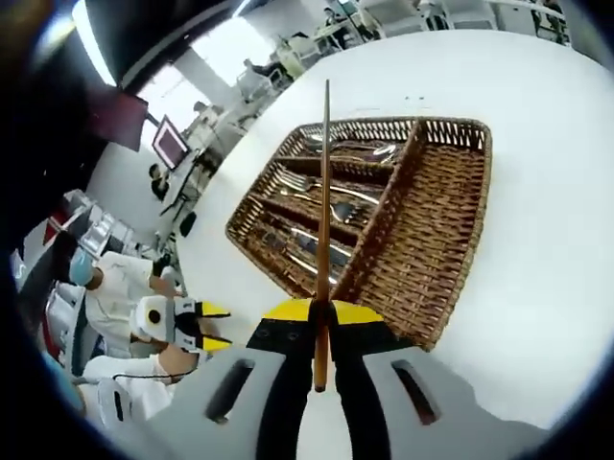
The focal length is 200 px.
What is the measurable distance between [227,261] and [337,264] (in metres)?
0.256

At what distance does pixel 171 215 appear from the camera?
3.004 metres

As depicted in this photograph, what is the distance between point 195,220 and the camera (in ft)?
2.074

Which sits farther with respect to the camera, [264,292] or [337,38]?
[337,38]

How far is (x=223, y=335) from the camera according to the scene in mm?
278

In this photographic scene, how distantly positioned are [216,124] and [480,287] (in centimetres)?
286.1

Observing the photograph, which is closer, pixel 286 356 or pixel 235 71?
pixel 286 356

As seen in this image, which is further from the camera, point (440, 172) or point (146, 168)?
point (146, 168)

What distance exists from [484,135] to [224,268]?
0.473 m

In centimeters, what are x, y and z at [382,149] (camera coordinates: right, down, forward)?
(9.1, -9.3, 27.4)

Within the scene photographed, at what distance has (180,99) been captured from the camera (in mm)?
2767

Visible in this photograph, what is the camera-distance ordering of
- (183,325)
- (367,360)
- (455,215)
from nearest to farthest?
(367,360)
(455,215)
(183,325)

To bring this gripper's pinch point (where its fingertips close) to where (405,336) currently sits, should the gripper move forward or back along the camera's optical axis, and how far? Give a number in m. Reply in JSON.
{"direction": "forward", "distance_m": 0.022}

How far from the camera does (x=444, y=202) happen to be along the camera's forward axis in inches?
7.36

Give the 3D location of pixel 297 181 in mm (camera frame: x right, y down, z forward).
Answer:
(-36, -55, 345)

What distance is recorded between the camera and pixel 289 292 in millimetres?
207

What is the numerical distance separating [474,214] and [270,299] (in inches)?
10.89

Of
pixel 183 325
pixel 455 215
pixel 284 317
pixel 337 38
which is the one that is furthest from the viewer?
pixel 337 38

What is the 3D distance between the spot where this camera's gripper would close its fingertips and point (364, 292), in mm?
79

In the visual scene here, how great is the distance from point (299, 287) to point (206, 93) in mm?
4290

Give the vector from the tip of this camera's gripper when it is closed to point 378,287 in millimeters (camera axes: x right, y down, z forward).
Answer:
(48, 19, 61)

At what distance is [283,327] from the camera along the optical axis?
0.079m

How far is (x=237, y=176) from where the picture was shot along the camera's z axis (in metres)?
0.577

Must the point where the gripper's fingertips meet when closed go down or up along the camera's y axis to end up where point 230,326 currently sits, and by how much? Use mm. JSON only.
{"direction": "down", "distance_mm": 133}

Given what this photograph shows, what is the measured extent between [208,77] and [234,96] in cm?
73.5

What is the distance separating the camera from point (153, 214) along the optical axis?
9.190 feet

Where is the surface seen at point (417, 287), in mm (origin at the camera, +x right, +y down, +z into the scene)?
(93, 69, 166)
